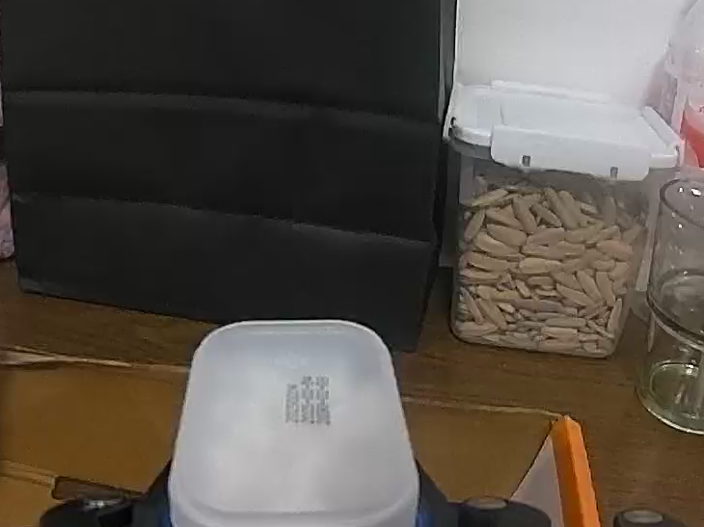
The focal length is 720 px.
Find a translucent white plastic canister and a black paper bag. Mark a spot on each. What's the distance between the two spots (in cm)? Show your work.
Translucent white plastic canister: at (295, 434), depth ≈ 11.1 cm
Black paper bag: at (228, 29), depth ≈ 34.0 cm
Difference in the image plane ≈ 16.0 cm
Depth difference = 34.0 - 11.1 = 22.9 cm
Total distance = √(difference in the image plane² + depth difference²) = √(16.0² + 22.9²) = 27.9 cm
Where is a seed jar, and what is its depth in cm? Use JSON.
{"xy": [546, 231], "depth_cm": 34.3}
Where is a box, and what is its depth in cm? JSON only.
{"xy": [498, 443], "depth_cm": 23.1}
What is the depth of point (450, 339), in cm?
39.4
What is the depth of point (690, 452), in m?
0.305
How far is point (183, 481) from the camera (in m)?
0.103
